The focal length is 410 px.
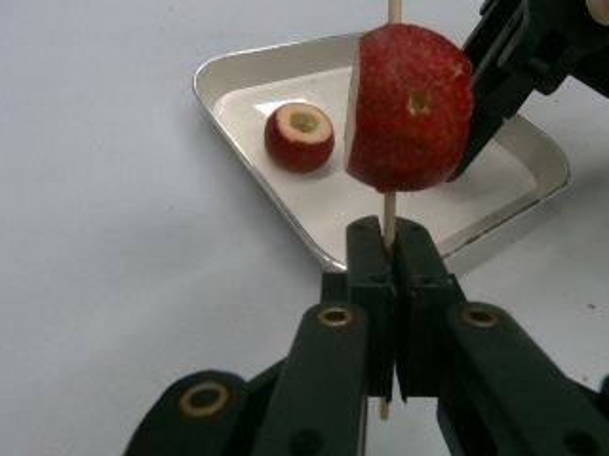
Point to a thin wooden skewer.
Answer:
[391,206]

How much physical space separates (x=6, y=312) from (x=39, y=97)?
115 mm

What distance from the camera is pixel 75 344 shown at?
133 millimetres

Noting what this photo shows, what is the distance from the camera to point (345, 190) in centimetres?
18.5

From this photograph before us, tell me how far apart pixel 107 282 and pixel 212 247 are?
0.037m

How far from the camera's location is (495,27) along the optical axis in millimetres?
178

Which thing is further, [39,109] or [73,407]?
[39,109]

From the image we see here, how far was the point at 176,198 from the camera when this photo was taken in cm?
17.5

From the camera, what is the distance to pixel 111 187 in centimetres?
17.5

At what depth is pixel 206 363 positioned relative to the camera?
0.133 m

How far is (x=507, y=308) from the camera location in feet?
0.519

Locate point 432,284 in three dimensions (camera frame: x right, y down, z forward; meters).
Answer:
(0.023, 0.010, 0.072)

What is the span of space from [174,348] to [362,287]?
0.276 feet

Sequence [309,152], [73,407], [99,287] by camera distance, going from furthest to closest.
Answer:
1. [309,152]
2. [99,287]
3. [73,407]

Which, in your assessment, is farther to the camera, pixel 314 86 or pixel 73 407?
pixel 314 86

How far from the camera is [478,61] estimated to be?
0.618ft

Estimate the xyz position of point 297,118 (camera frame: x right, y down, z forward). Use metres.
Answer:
(-0.003, -0.049, 0.186)

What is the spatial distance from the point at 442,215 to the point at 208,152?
0.111 metres
